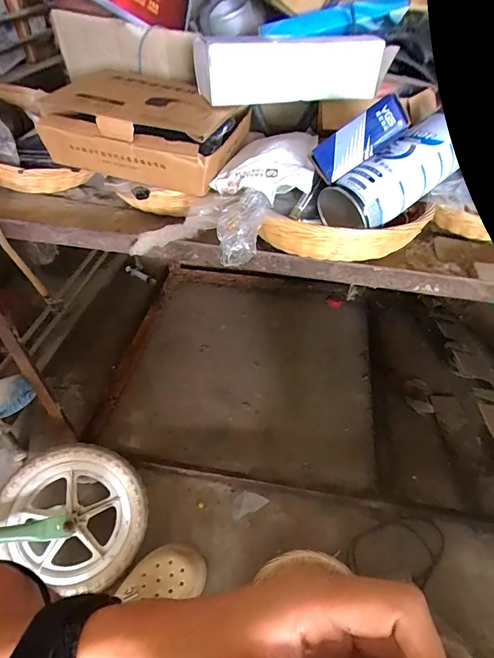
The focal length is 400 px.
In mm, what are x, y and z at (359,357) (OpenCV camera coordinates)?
(329, 84, 1161)

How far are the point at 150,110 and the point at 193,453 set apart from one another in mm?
733

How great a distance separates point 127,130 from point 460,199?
362mm

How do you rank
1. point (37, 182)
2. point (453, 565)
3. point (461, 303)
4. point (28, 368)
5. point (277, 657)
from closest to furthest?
point (277, 657) < point (37, 182) < point (28, 368) < point (453, 565) < point (461, 303)

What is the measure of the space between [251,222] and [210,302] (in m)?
0.917

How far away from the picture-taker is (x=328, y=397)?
1035 mm

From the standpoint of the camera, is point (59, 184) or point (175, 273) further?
point (175, 273)

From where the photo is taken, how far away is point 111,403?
1006mm

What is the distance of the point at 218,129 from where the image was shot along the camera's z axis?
0.421 metres

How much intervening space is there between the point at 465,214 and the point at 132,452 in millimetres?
795

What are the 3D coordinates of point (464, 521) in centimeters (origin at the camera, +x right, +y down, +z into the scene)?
(43.3, 38.2, 79.3)

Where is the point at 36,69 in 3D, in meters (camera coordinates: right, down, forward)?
(-0.413, -0.509, 0.781)

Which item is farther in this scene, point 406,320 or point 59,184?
point 406,320

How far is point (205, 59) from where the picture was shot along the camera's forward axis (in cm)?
42.5

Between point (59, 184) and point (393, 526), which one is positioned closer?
point (59, 184)

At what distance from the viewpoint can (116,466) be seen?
2.440 ft

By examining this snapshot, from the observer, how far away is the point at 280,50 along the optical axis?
0.424 m

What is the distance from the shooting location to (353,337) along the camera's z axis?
1.234 meters

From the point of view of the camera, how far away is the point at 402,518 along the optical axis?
31.84 inches

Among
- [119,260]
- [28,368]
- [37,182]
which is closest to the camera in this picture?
[37,182]

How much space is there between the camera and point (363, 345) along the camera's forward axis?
3.960ft

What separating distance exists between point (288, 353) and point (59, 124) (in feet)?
2.802

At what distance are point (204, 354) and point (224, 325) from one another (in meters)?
0.125
